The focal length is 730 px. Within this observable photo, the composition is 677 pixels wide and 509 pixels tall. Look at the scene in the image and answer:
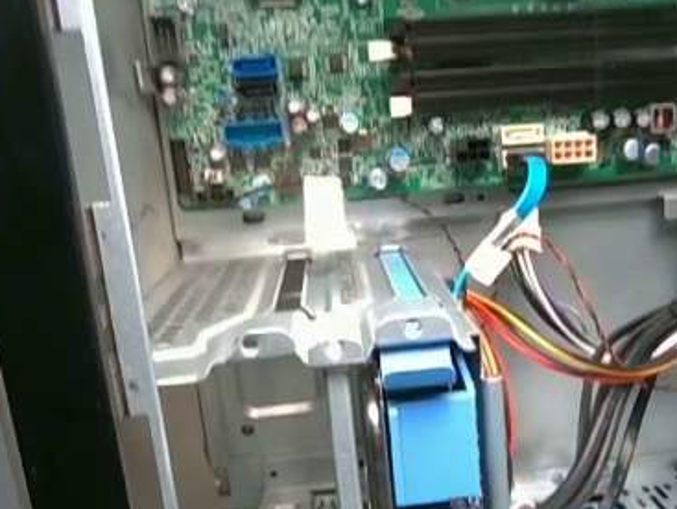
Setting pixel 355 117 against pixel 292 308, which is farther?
pixel 355 117

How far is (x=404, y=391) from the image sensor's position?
17.2 cm

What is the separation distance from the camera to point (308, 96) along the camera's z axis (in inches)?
11.77

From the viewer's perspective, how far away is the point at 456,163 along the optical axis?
0.982ft

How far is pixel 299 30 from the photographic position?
295 millimetres

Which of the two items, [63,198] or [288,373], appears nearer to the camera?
[63,198]

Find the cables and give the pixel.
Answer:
(569,340)

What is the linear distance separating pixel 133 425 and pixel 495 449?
0.289 ft

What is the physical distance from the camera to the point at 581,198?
319 mm

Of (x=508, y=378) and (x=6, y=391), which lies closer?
(x=6, y=391)

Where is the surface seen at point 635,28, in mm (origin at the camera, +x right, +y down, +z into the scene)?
(122, -93, 290)

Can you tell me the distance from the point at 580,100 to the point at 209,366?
20.1cm

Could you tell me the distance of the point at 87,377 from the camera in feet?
0.50

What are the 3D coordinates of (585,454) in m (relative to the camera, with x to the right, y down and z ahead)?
(0.097, 0.078, 0.274)

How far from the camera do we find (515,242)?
0.991ft

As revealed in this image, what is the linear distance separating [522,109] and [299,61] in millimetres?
93

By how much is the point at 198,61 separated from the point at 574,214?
0.17 m

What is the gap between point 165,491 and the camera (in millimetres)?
164
